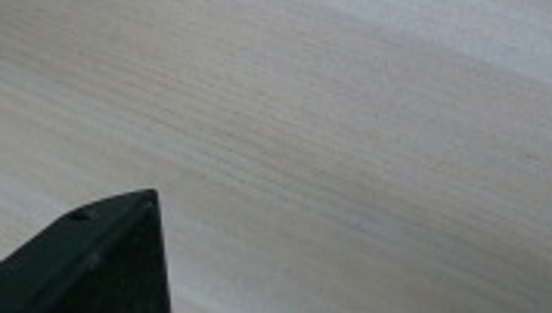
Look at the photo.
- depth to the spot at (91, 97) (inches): 7.6
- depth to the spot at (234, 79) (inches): 7.1
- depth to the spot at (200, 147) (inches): 7.0
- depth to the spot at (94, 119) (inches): 7.5
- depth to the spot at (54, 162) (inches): 7.6
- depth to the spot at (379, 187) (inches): 6.2
